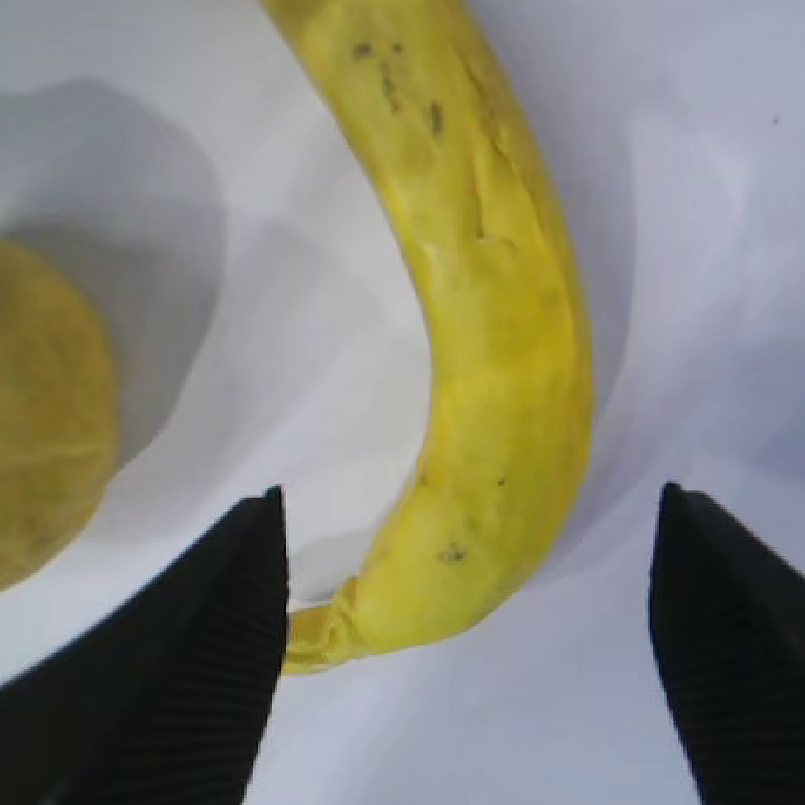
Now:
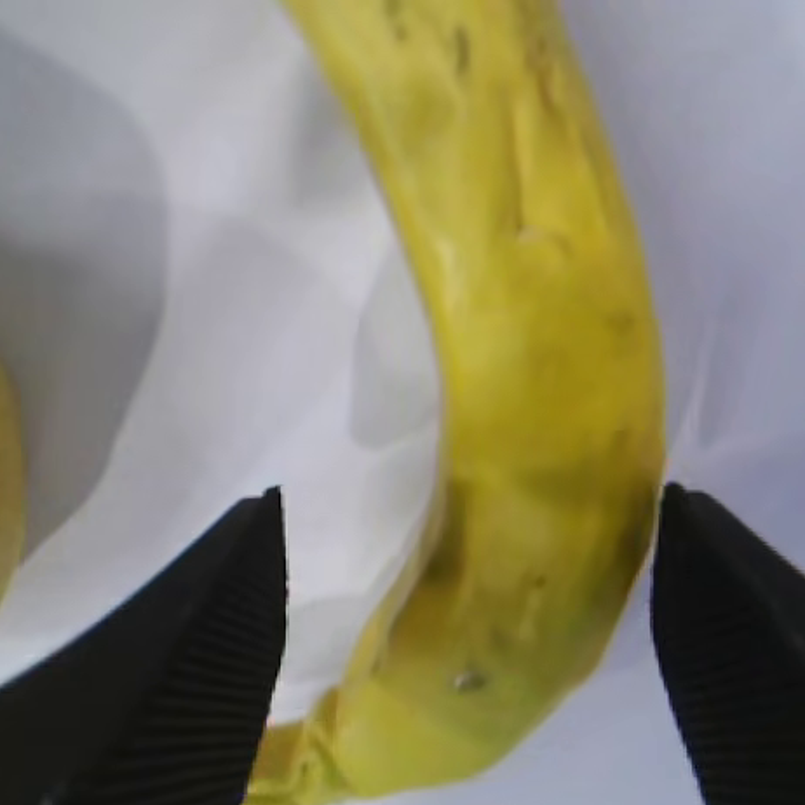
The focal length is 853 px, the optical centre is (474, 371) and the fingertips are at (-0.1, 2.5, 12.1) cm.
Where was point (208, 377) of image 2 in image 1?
[257, 338]
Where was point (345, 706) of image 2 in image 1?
[362, 585]
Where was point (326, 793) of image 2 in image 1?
[349, 648]
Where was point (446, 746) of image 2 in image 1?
[437, 605]
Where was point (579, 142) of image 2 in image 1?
[520, 177]
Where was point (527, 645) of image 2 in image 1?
[492, 526]
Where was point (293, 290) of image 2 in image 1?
[322, 273]
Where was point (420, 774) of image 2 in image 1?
[419, 628]
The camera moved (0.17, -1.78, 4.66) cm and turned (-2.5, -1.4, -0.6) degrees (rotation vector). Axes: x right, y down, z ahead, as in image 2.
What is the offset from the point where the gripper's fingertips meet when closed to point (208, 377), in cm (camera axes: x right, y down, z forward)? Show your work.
Same point in image 1: (257, 338)
Lens distortion: small
Without the rotation = (257, 338) rotated by (2.5, 1.4, 0.6) degrees = (279, 299)
Shift in y = 299 - 377 = -78 px
Pixels from centre = 299 - 371 = -72 px
Depth = (focal length * move down - pixels from centre * move ahead) / shift = (853 * (-1.78) - (-72) * 4.66) / (-78) = (-1518.34 - (-335.52)) / (-78) = -1182.82 / (-78) = 15.2 cm
Right of the camera = (x - centre x) * depth / focal length = (208 - 474) * 15.2 / 853 = -4.7 cm
Down from the camera = (y - centre y) * depth / focal length = (377 - 371) * 15.2 / 853 = 0.1 cm
Offset = (right, down, depth) - fingertips = (-4.7, 0.1, 15.2) - (-0.1, 2.5, 12.1) = (-4.6, -2.4, 3.1) cm
If I closed now, would that point be between the fingertips? no
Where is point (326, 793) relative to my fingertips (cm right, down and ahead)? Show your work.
Same point in image 1: (349, 648)
Lens distortion: small
Without the rotation = (349, 648) rotated by (2.5, 1.4, 0.6) degrees = (369, 605)
Shift in y = 605 - 793 = -188 px
Pixels from centre = 605 - 371 = 234 px
Depth = (focal length * move down - pixels from centre * move ahead) / shift = (853 * (-1.78) - 234 * 4.66) / (-188) = (-1518.34 - 1090.44) / (-188) = -2608.78 / (-188) = 13.9 cm
Right of the camera = (x - centre x) * depth / focal length = (326 - 474) * 13.9 / 853 = -2.4 cm
Down from the camera = (y - centre y) * depth / focal length = (793 - 371) * 13.9 / 853 = 6.9 cm
Offset = (right, down, depth) - fingertips = (-2.4, 6.9, 13.9) - (-0.1, 2.5, 12.1) = (-2.3, 4.4, 1.8) cm
If I closed now, would that point be between the fingertips? no
